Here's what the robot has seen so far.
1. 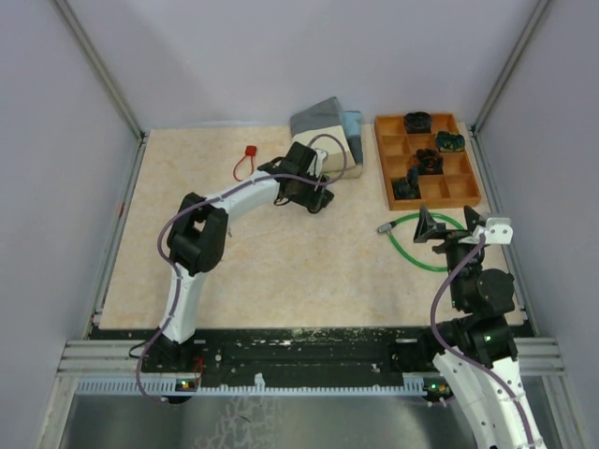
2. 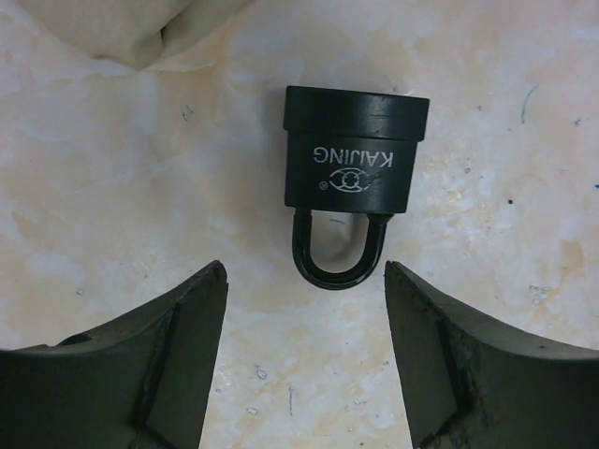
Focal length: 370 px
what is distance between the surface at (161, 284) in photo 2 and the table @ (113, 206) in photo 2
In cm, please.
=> 4.3 cm
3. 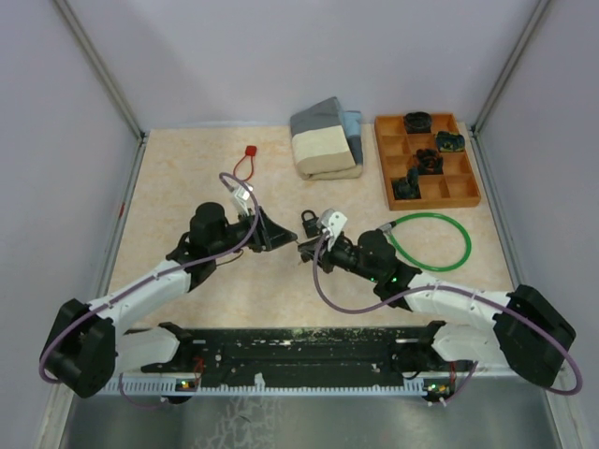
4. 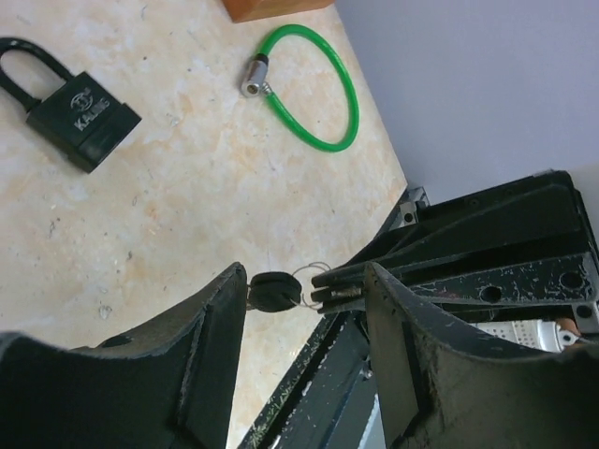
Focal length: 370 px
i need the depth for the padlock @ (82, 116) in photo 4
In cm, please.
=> 23.8 cm
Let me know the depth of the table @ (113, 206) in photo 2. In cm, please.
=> 16.6 cm
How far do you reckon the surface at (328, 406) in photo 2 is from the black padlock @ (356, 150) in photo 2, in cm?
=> 14.4 cm
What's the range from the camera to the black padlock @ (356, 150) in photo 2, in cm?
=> 14.0 cm
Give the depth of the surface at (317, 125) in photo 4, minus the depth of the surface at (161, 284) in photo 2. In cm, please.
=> 33.4 cm
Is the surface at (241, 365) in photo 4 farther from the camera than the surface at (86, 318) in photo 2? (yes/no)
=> yes
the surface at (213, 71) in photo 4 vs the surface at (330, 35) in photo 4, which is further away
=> the surface at (330, 35) in photo 4
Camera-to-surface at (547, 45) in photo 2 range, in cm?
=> 16.0 cm
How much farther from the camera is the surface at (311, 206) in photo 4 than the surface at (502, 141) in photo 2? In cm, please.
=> 29.3 cm
